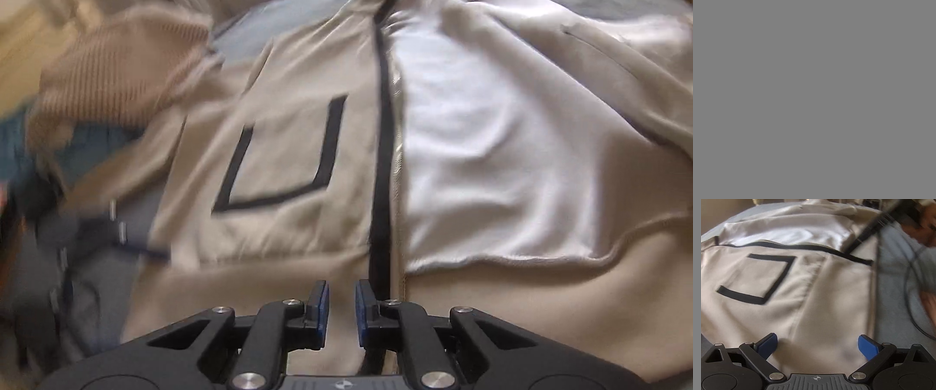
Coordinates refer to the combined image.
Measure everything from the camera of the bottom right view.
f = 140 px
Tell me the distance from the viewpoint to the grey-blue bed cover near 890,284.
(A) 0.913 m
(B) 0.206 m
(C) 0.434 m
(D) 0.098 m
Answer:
B
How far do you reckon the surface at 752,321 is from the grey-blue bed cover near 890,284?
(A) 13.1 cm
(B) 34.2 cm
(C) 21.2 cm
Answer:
C
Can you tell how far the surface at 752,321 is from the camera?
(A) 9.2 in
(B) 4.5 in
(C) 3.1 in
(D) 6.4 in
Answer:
D
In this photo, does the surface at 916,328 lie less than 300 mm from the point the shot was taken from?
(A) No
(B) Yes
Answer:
B
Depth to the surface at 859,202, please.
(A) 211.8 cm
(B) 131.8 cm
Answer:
B
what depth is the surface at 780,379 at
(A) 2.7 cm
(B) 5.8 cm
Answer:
B
